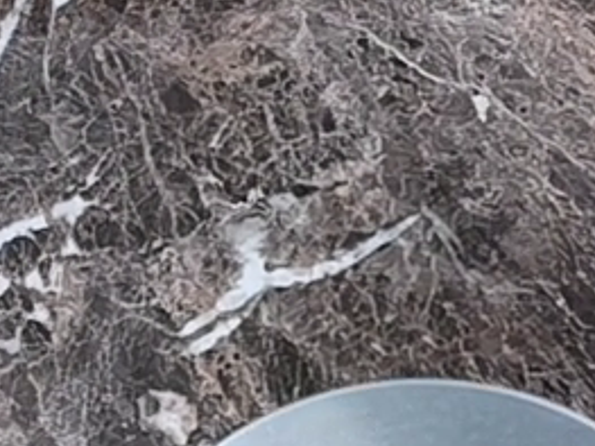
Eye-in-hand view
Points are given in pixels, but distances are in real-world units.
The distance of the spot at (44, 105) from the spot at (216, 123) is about 6 centimetres.
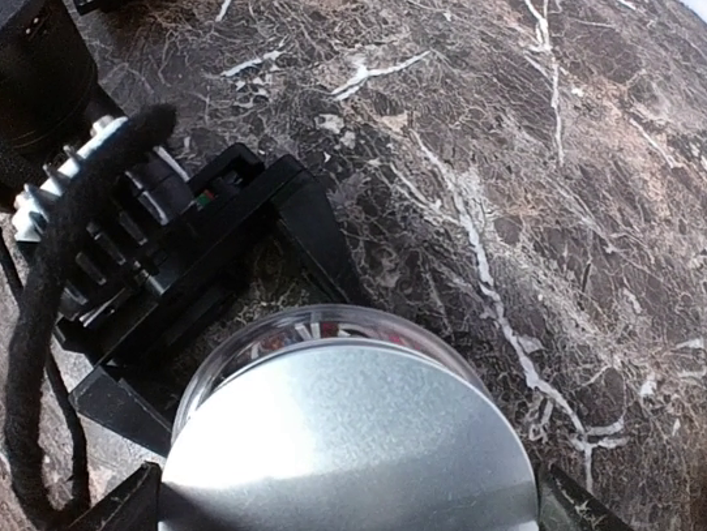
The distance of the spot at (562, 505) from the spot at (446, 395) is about 3 centimetres.
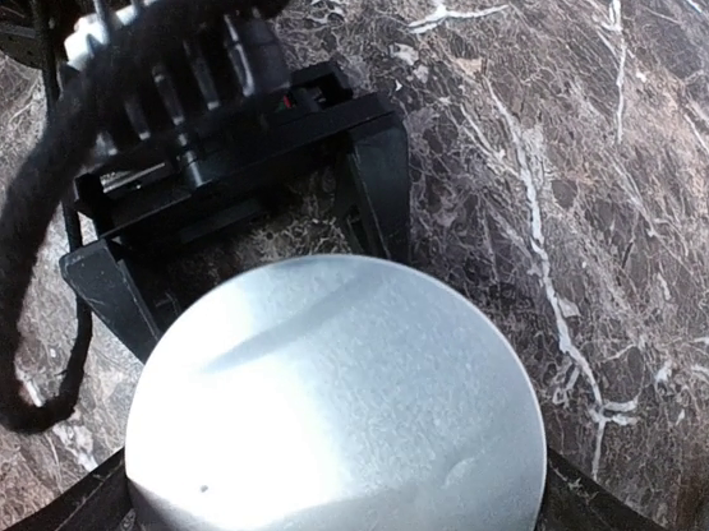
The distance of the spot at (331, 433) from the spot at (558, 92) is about 23 centimetres.
